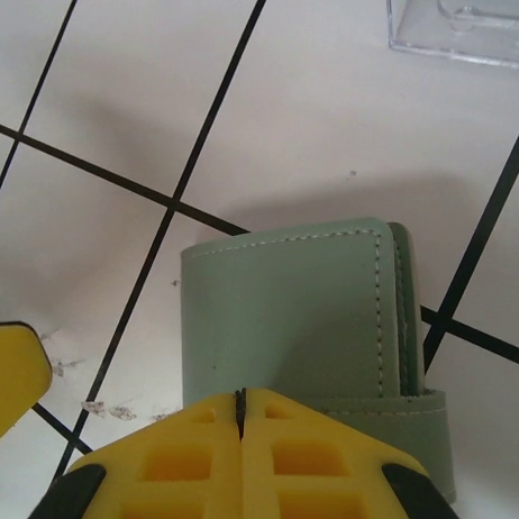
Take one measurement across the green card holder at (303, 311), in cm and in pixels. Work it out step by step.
Physical size ≈ 5.9 cm
Edges: (184, 385), (421, 358)
Size in pixels = sqrt((421 - 184)^2 + (385 - 358)^2) = 239 px
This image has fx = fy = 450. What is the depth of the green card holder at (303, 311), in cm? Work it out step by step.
Distance from the camera = focal length * physical size / size in pixels = 450 * 5.9 / 239 = 11.1 cm
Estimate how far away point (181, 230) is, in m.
0.165
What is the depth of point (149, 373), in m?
0.162
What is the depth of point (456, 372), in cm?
12.0
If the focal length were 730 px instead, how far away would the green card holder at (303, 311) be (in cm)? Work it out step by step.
Distance from the camera = focal length * physical size / size in pixels = 730 * 5.9 / 239 = 18.0 cm
